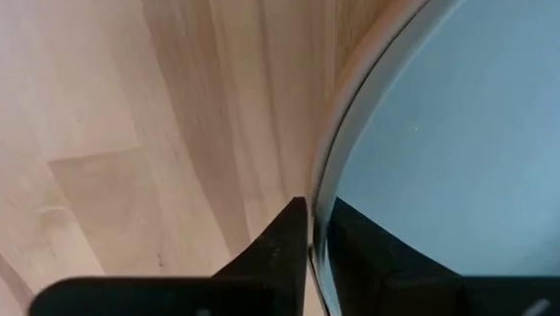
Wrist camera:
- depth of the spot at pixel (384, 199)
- ~13.5 cm
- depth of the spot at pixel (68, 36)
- ~13.3 cm
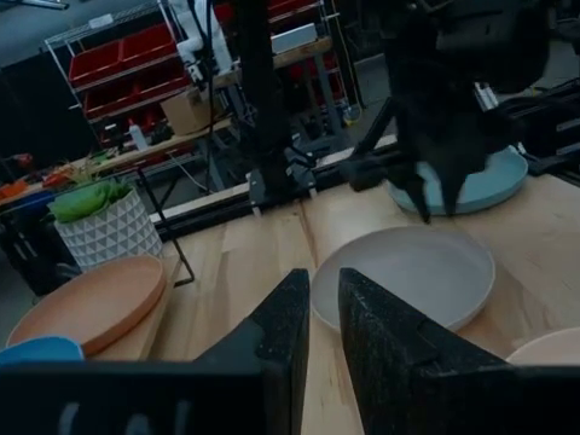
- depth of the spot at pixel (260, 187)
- ~74.5 cm
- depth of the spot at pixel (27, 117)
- ~359.7 cm
